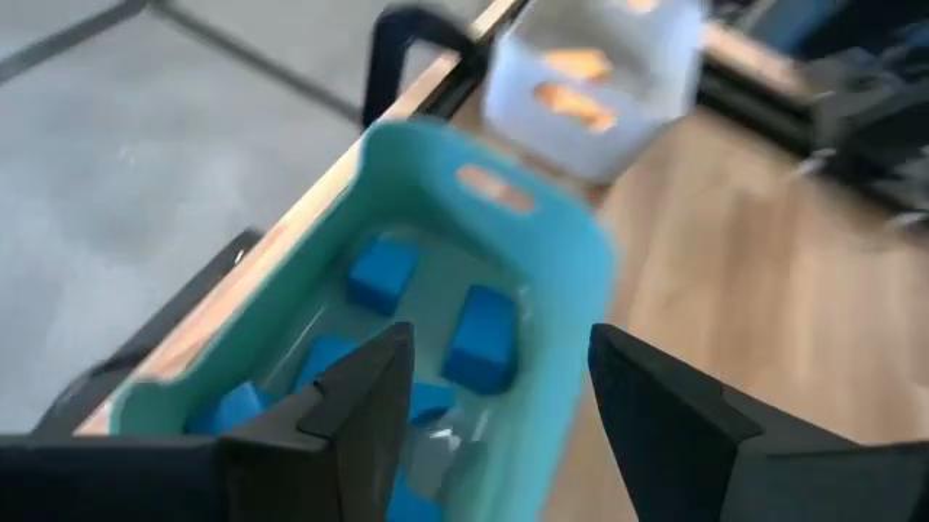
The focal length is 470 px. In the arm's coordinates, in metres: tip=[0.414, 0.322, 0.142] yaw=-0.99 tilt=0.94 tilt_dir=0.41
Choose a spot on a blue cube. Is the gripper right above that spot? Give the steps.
Blue cube: at (430, 398)
Spot straight below the gripper: (424, 464)
Offset right in the image ~ -0.002 m
Offset up in the image ~ 0.026 m
Image right, in the arm's axes = (cos(yaw), sin(yaw)) = (cos(-0.99), sin(-0.99)) = (0.549, -0.836)
Image up, in the arm's axes = (-sin(yaw), cos(yaw)) = (0.836, 0.549)
Move = offset right * image right + offset up * image up = -0.002 * (0.549, -0.836) + 0.026 * (0.836, 0.549) = (0.021, 0.016) m
Target = tip + move = (0.414, 0.322) + (0.021, 0.016) = (0.435, 0.338) m
Length of the move = sqrt(0.021**2 + 0.016**2) = 0.026 m
Lined up (within 0.02 m)? 0.026 >= 0.02, so no
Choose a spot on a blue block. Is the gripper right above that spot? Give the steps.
Blue block: at (479, 367)
Spot straight below the gripper: (424, 464)
Offset right in the image ~ 0.024 m
Offset up in the image ~ 0.046 m
Image right, in the arm's axes = (cos(yaw), sin(yaw)) = (cos(-0.99), sin(-0.99)) = (0.549, -0.836)
Image up, in the arm's axes = (-sin(yaw), cos(yaw)) = (0.836, 0.549)
Move = offset right * image right + offset up * image up = 0.024 * (0.549, -0.836) + 0.046 * (0.836, 0.549) = (0.052, 0.005) m
Target = tip + move = (0.414, 0.322) + (0.052, 0.005) = (0.466, 0.327) m
Length of the move = sqrt(0.052**2 + 0.005**2) = 0.052 m
Lined up (within 0.02 m)? 0.052 >= 0.02, so no
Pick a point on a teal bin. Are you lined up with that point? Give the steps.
Teal bin: at (504, 234)
Spot straight below the gripper: (424, 464)
Offset right in the image ~ 0.037 m
Offset up in the image ~ 0.124 m
Image right, in the arm's axes = (cos(yaw), sin(yaw)) = (cos(-0.99), sin(-0.99)) = (0.549, -0.836)
Image up, in the arm's axes = (-sin(yaw), cos(yaw)) = (0.836, 0.549)
Move = offset right * image right + offset up * image up = 0.037 * (0.549, -0.836) + 0.124 * (0.836, 0.549) = (0.124, 0.037) m
Target = tip + move = (0.414, 0.322) + (0.124, 0.037) = (0.538, 0.359) m
Length of the move = sqrt(0.124**2 + 0.037**2) = 0.129 m
Lined up (within 0.02 m)? 0.129 >= 0.02, so no
